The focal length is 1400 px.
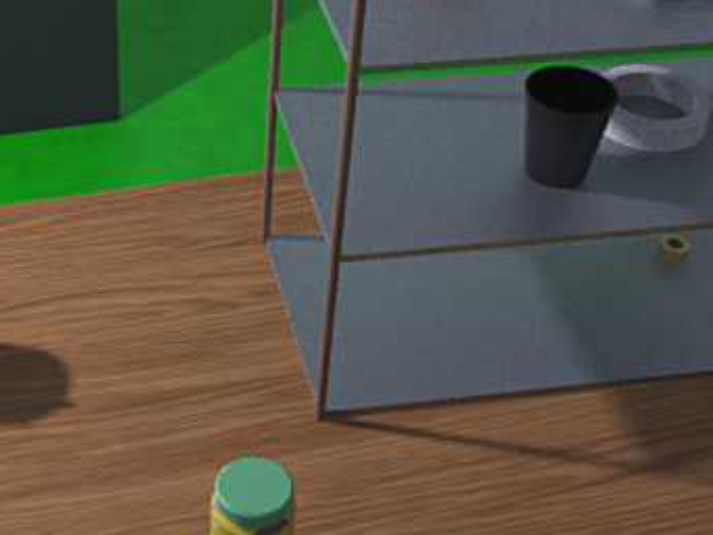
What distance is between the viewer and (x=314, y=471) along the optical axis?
1.147 meters

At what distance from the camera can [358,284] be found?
1321 mm

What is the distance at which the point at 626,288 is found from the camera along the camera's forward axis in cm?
135.1

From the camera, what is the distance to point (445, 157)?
3.920 feet

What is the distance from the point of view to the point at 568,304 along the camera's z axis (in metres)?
1.325

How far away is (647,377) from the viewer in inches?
49.59

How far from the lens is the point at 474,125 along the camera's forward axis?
1.235 m

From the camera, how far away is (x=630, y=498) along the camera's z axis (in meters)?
1.158

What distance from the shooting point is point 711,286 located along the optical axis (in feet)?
4.475
